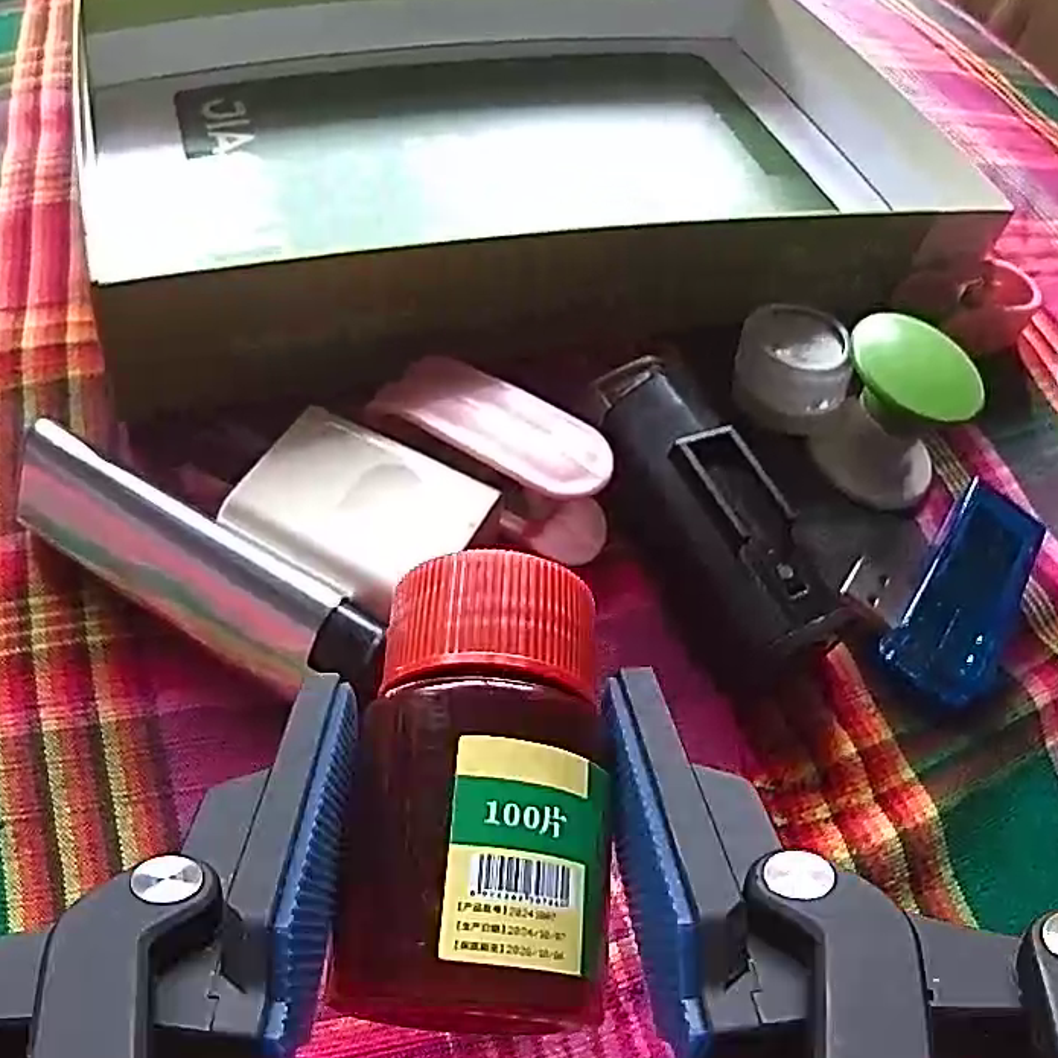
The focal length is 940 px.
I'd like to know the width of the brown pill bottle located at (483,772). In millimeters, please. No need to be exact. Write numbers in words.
twenty-nine millimetres
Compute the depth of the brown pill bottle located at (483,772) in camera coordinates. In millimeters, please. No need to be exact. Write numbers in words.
ninety-six millimetres
